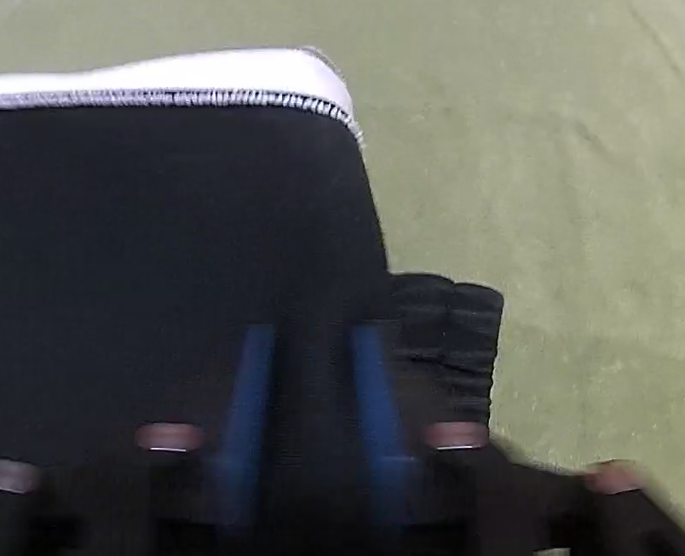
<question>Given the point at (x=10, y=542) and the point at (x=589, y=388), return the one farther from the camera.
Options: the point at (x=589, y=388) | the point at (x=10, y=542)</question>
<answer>the point at (x=589, y=388)</answer>
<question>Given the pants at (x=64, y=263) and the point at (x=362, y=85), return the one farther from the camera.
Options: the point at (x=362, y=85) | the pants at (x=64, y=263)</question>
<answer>the point at (x=362, y=85)</answer>
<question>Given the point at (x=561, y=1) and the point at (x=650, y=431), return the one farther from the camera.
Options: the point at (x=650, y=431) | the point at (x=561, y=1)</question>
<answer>the point at (x=561, y=1)</answer>
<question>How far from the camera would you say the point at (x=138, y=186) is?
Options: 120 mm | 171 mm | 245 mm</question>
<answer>171 mm</answer>
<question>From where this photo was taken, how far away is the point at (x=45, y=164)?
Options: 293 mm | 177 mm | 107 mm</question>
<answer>177 mm</answer>
